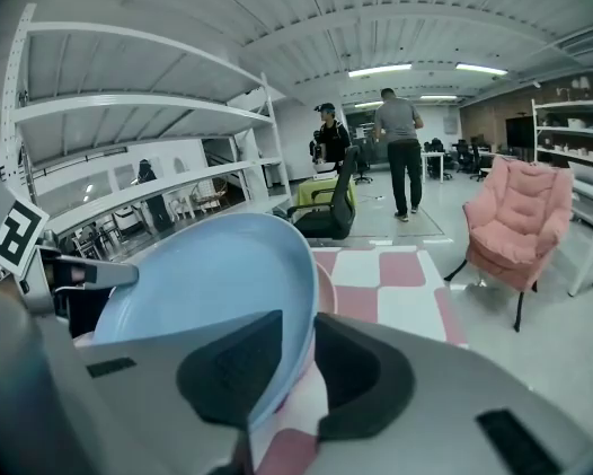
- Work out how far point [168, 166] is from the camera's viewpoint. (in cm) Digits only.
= 362.4
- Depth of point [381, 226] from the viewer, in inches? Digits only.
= 80.8
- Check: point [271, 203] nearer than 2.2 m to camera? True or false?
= true
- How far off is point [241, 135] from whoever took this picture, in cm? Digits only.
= 179.4
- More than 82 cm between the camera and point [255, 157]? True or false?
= true
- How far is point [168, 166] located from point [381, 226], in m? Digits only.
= 4.997
